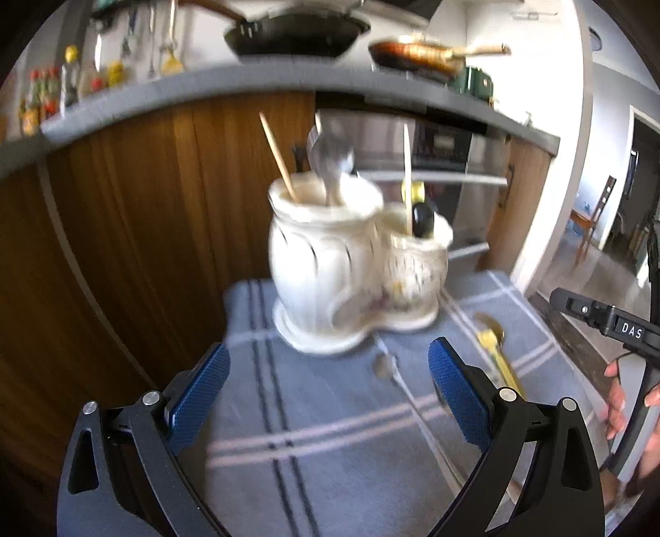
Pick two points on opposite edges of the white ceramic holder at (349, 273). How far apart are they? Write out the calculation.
Actual size ≈ 15.0 cm
Edge pixels: (360, 177), (360, 341)
Size in the image = 341 - 177 = 164 px
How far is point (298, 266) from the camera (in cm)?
17.7
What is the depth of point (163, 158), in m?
0.28
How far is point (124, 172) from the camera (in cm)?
26.1
